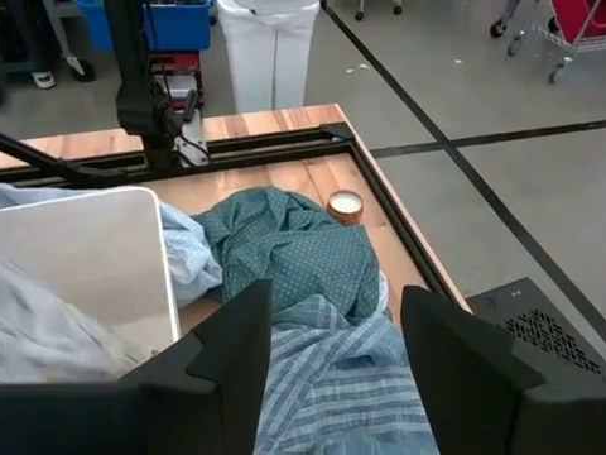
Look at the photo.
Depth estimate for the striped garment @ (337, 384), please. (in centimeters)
roughly 43.2 cm

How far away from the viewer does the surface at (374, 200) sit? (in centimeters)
roughly 74.7 cm

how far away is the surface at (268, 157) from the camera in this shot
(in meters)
roughly 0.800 m

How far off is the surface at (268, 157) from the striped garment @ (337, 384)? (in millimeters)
roughly 488 mm

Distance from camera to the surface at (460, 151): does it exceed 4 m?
no

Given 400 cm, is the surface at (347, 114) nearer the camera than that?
yes

